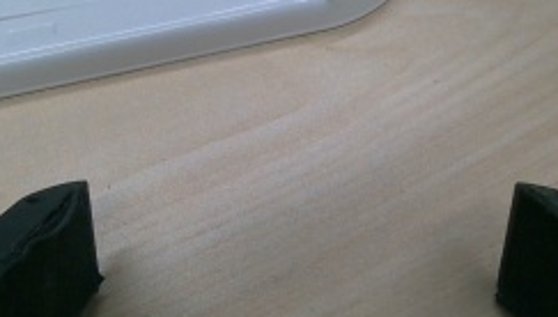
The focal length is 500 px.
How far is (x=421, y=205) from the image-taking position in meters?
0.112

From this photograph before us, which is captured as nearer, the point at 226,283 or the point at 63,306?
the point at 63,306

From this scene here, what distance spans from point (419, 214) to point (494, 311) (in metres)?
0.025

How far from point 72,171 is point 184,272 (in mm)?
37

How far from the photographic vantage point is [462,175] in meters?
0.117

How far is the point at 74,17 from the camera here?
4.86 inches

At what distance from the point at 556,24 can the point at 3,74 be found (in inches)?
5.74

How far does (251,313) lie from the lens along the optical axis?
98 millimetres

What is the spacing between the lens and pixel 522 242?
0.083m

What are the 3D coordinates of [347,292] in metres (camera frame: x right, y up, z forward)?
(0.014, -0.028, 0.101)

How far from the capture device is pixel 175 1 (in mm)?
127

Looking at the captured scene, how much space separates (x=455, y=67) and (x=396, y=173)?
3.7 centimetres

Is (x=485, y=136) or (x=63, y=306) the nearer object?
(x=63, y=306)

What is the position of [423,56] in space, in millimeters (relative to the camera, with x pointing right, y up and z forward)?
(38, 27, 135)

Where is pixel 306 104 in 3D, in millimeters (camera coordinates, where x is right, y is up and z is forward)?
(7, 13, 125)

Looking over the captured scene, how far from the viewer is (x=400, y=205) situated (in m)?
0.112

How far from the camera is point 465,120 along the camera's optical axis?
124mm

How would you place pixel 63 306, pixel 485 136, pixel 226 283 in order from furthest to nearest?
pixel 485 136 → pixel 226 283 → pixel 63 306

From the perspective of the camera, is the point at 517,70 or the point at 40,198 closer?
the point at 40,198

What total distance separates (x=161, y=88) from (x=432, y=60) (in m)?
0.071

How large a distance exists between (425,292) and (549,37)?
8.3cm

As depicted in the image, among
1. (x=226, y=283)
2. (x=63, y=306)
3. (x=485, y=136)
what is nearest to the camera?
(x=63, y=306)

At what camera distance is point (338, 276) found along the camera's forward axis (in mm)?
103
